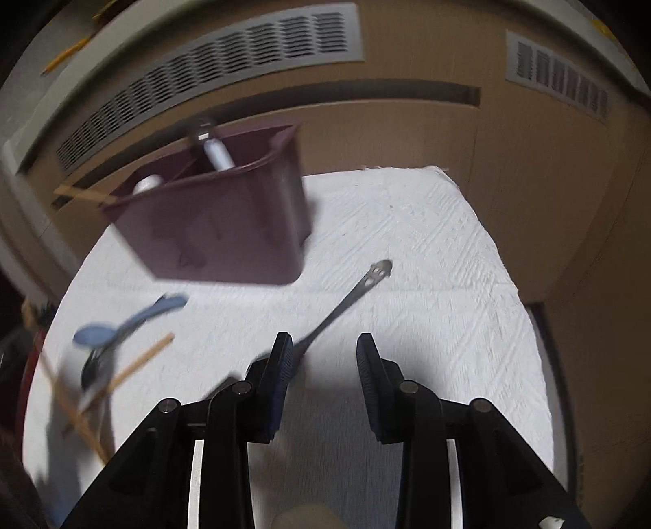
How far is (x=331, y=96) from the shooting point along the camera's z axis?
248mm

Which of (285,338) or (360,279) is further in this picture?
(360,279)

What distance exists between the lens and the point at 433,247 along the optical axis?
0.665 ft

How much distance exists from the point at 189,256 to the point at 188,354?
0.257ft

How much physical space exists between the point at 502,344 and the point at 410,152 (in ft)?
0.864

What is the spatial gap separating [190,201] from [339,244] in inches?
5.16

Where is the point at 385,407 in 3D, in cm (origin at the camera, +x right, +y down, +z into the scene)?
(2.0, 4.3, 7.3)

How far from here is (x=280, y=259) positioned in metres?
0.177

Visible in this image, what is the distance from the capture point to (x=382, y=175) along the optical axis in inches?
11.49

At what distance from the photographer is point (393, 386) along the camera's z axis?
0.080m

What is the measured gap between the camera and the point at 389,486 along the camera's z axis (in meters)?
0.098

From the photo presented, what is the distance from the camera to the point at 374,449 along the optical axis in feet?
0.375

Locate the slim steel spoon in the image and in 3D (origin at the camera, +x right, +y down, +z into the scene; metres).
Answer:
(346, 303), at (0.016, 0.020, 0.181)

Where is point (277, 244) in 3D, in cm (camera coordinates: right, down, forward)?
(-3.1, -2.1, 16.6)

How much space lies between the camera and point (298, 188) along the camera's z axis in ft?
0.616

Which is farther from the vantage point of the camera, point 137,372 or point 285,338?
point 137,372

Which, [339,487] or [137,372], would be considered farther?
[137,372]

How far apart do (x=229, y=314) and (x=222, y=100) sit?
261mm
